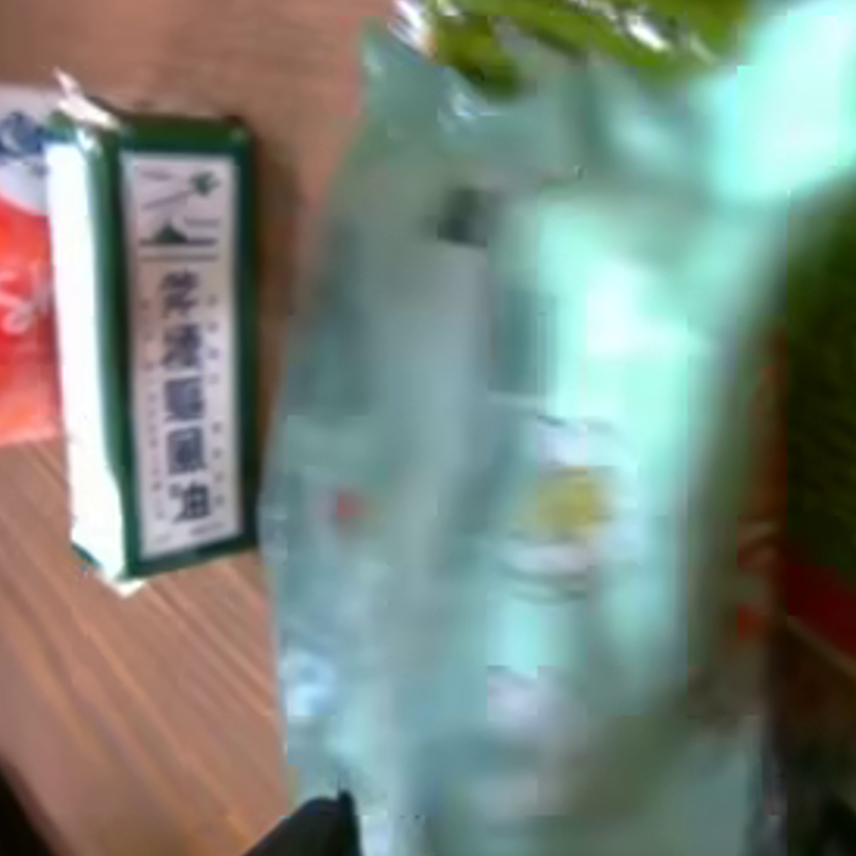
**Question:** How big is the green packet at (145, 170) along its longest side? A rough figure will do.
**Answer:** 9 centimeters or so.

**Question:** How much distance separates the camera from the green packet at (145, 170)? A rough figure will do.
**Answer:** It's about 19 centimeters away.

